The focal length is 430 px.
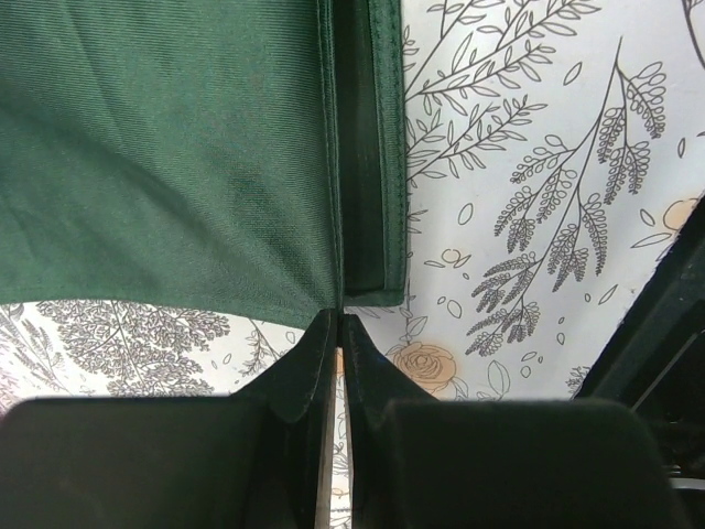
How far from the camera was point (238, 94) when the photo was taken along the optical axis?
0.415ft

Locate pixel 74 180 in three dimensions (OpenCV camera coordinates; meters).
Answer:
(-0.101, -0.033, 0.160)

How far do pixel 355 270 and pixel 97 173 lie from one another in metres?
0.10

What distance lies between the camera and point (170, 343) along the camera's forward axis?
20.6cm

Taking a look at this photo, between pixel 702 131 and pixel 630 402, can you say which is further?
pixel 630 402

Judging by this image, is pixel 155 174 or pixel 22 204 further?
pixel 22 204

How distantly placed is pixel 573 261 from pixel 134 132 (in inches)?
5.89

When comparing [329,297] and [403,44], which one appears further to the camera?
[329,297]

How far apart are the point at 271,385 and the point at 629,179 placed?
113mm

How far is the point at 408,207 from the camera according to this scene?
0.14 meters

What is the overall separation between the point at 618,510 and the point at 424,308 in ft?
0.44

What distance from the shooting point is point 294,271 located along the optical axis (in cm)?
15.8

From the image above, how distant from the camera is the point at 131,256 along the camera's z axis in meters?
0.18

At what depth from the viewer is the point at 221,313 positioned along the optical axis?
18.6 cm

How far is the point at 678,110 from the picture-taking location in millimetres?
109

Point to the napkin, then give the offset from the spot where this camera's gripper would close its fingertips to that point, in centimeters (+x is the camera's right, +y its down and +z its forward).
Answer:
[165, 143], offset (-5.7, -5.9, -0.8)

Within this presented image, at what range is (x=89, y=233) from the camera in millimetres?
174

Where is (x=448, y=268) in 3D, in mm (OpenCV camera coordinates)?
(36, 0, 150)
